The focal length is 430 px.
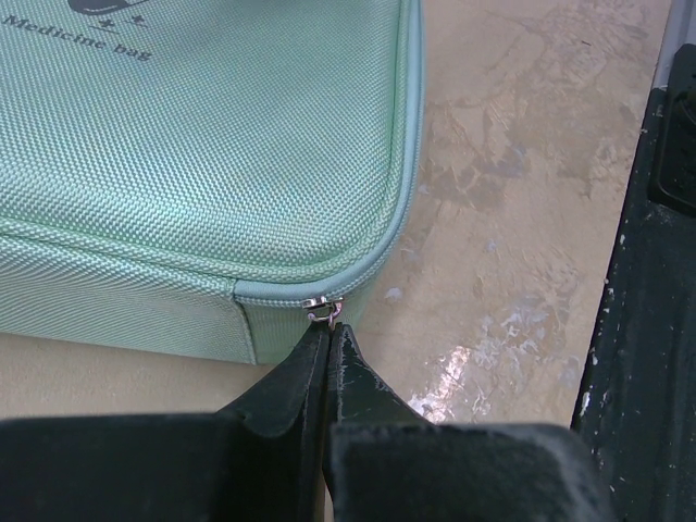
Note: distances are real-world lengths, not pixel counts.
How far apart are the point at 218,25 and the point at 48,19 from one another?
0.061 metres

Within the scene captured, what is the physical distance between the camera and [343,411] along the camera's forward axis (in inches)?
3.01

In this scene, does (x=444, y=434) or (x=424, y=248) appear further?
(x=424, y=248)

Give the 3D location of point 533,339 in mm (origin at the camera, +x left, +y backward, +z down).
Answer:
(-96, -227, 41)

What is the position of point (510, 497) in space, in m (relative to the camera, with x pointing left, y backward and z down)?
(-0.011, -0.030, 0.017)

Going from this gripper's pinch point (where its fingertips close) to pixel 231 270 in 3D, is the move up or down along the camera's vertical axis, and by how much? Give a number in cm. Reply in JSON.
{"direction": "up", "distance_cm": 2.3}

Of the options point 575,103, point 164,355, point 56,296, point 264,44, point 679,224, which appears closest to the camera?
point 56,296

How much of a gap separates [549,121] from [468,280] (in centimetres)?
16.2

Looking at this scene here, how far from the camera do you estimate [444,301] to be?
231 mm

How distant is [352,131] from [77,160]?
3.56 inches

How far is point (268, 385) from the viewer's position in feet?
0.298

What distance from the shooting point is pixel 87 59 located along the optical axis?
0.151 m

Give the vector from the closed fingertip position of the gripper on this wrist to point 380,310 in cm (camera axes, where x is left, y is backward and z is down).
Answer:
(-2.1, -7.4, 0.0)

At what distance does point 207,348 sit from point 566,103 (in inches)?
12.54

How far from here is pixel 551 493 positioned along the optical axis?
30 mm

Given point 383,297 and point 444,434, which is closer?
point 444,434

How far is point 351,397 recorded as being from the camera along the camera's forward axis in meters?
0.084

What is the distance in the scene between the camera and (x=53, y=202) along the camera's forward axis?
127 millimetres

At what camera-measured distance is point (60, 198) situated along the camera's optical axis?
0.418 feet

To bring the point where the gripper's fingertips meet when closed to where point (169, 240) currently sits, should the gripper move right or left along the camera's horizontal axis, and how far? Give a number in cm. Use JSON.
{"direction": "left", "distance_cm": 4.8}

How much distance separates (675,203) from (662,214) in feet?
0.038

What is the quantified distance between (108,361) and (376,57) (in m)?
0.180

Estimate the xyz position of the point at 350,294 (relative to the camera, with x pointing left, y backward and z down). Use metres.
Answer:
(0.001, -0.136, 0.009)

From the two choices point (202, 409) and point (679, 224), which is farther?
point (679, 224)

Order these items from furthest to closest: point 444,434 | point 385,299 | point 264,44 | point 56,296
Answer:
point 385,299 > point 264,44 > point 56,296 > point 444,434

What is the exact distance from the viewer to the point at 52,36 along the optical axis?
0.153m

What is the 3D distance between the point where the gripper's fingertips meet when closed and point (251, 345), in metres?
0.036
